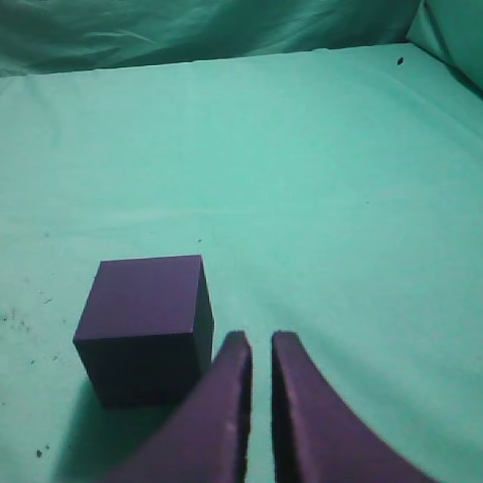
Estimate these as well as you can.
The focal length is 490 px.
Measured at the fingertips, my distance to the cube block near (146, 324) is 12.5cm.
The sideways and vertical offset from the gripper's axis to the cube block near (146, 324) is 5.0cm to the left and 6.6cm down.
